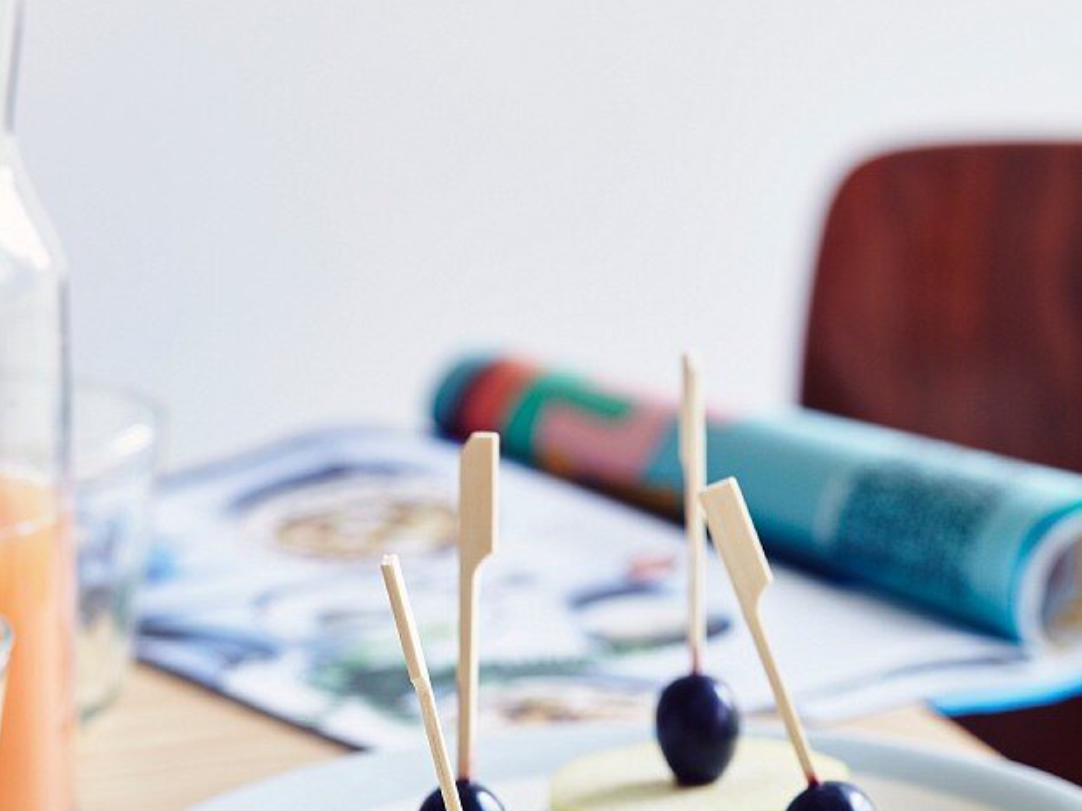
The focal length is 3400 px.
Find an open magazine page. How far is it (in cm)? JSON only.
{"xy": [547, 599], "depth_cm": 106.1}
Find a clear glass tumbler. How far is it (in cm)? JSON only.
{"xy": [109, 529], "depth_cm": 92.5}
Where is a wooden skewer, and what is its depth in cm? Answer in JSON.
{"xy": [431, 719], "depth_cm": 68.2}
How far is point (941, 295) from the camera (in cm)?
137.4
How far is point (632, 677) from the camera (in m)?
0.98
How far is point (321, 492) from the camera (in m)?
1.19
